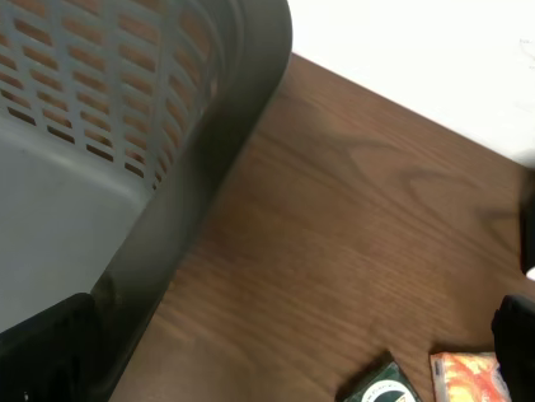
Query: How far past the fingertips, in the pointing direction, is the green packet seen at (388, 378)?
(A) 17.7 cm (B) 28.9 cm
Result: (A)
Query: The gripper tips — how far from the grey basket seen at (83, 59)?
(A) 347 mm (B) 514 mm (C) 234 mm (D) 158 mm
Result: (C)
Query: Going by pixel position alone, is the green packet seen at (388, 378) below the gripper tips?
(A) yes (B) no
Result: (A)
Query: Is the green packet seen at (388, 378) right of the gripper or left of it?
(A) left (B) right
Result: (B)
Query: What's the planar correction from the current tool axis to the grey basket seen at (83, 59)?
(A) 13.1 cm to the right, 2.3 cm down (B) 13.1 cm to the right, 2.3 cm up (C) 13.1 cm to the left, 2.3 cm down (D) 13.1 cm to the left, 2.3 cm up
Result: (D)
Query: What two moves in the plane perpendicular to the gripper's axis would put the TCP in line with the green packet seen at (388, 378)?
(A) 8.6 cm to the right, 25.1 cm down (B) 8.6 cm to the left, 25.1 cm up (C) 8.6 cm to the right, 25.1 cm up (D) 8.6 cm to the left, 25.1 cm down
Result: (A)
